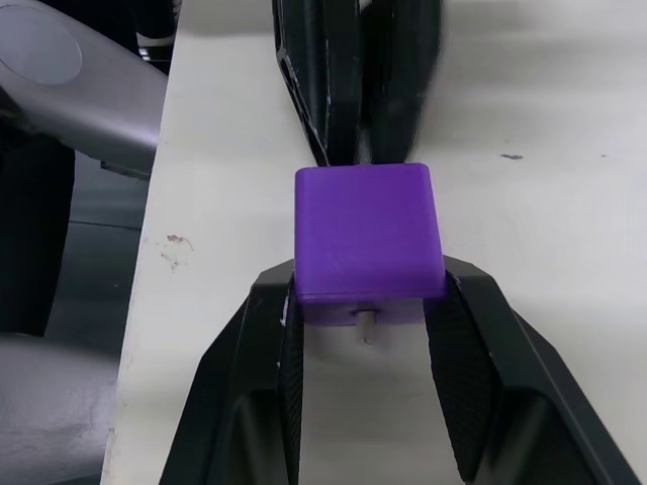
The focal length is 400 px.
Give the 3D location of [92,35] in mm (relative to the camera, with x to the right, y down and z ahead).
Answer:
(-161, -144, 273)

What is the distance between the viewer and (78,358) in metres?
0.25

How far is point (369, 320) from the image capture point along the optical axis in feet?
0.28

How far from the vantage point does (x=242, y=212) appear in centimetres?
10.8

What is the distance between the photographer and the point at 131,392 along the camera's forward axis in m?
0.09

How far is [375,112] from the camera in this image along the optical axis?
0.09 meters

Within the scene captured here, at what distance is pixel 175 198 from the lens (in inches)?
4.27

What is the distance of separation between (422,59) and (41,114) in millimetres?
274

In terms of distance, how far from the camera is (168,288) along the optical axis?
0.331ft

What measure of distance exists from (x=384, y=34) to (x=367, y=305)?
0.194 feet

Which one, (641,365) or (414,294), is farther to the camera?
(641,365)

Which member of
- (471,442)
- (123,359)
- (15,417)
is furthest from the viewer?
(15,417)

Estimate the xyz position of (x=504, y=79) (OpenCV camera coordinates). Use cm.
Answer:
(5.7, -5.0, 12.2)

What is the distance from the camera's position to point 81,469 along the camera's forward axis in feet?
0.78

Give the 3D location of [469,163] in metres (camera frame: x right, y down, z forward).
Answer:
(0.042, -0.022, 0.112)

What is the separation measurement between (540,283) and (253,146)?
0.286 feet

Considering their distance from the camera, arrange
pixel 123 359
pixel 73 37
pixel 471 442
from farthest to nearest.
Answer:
pixel 73 37 → pixel 123 359 → pixel 471 442

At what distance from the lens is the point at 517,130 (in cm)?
11.6

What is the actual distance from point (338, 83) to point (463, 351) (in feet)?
0.19

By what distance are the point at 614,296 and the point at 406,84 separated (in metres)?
0.08

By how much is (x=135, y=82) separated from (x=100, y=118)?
1.51 inches

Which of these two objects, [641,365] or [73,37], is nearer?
[641,365]

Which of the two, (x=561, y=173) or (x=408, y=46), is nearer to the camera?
(x=408, y=46)
